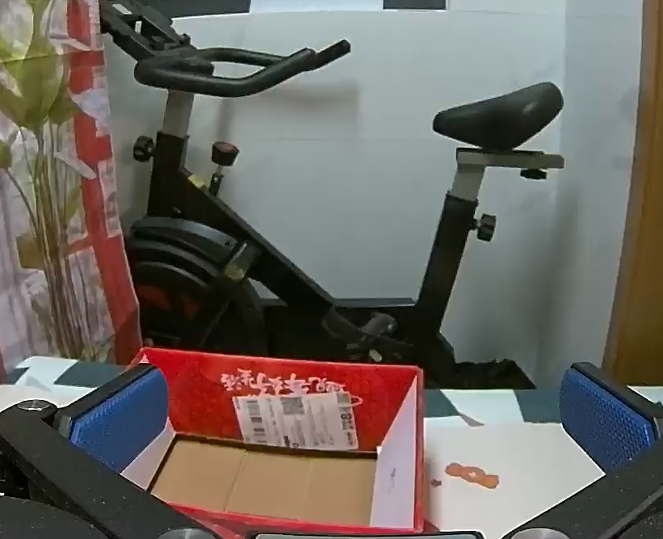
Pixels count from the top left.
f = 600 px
<question>Depth estimate for the spot at pixel (249, 486), please. Answer in a sentence.</question>
<answer>From where the picture was taken, the spot at pixel (249, 486) is about 61 cm away.</answer>
<question>Depth estimate for the spot at pixel (287, 313), please. Answer in a sentence.</question>
<answer>From where the picture was taken, the spot at pixel (287, 313) is about 126 cm away.</answer>
<question>Depth estimate for the spot at pixel (514, 68), please. Answer in a sentence.</question>
<answer>From where the picture was taken, the spot at pixel (514, 68) is about 125 cm away.</answer>
<question>Depth estimate for the spot at pixel (118, 64), please. Answer in a sentence.</question>
<answer>From where the picture was taken, the spot at pixel (118, 64) is about 133 cm away.</answer>
<question>Depth estimate for the spot at pixel (393, 101), please. Answer in a sentence.</question>
<answer>From where the picture was taken, the spot at pixel (393, 101) is about 133 cm away.</answer>
<question>Depth estimate for the spot at pixel (585, 213), please. Answer in a sentence.</question>
<answer>From where the picture was taken, the spot at pixel (585, 213) is about 108 cm away.</answer>
<question>need distance the spot at pixel (585, 213) to the spot at pixel (393, 101)
Answer in a sentence.</question>
<answer>The real-world distance between the spot at pixel (585, 213) and the spot at pixel (393, 101) is approximately 51 cm.</answer>
<question>Estimate the distance between the camera and the spot at pixel (611, 442). Answer in a sentence.</question>
<answer>As far as I can tell, the spot at pixel (611, 442) is 10 cm from the camera.</answer>
